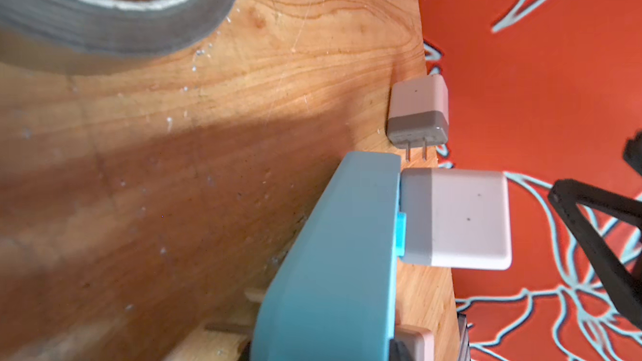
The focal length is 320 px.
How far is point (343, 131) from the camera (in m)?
0.20
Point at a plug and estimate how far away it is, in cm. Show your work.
Position in the image: (454, 218)
Endpoints: (405, 217), (509, 220)
Size in the image = √((509 - 405)² + (220 - 217)²) = 104 px
Physical size ≈ 5.2 cm
Distance from the camera = focal length × physical size / size in the image = 320 × 5.2 / 104 = 16.0 cm
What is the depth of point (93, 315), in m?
0.08
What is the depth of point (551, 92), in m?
0.38
